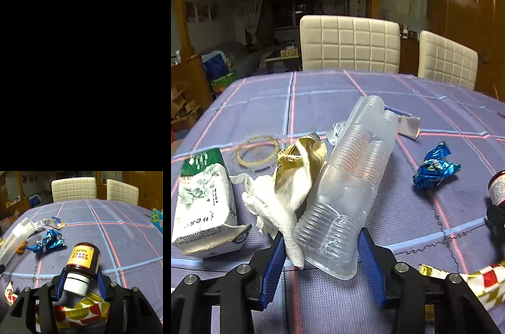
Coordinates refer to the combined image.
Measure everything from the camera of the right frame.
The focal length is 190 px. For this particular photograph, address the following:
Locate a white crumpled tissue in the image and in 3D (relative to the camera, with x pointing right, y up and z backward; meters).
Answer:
(274, 209), at (-0.039, -0.026, -0.108)

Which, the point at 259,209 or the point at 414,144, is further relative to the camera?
the point at 414,144

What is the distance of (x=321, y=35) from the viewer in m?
0.565

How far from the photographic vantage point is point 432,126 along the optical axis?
0.301 metres

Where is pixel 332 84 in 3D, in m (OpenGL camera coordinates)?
(-0.009, 0.200, -0.421)

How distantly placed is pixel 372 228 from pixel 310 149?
0.088 m

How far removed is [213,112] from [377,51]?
62.9 cm

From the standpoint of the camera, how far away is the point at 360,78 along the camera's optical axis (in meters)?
0.472

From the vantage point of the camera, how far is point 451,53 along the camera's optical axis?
64.4cm

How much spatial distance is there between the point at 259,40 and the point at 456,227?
20.740ft

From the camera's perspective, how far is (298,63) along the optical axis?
9.768 feet

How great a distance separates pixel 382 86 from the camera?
0.433 metres

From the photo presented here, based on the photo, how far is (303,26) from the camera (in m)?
0.529

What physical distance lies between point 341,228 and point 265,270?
0.175ft

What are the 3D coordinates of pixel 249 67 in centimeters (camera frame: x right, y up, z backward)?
(-175.7, 210.4, -312.6)

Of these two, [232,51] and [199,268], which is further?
[232,51]

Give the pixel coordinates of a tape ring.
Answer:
(258, 153)

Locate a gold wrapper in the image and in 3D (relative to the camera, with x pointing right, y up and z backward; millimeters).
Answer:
(298, 161), at (-25, 4, -116)

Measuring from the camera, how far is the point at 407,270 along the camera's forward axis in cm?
6.9

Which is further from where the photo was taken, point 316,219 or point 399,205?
point 399,205
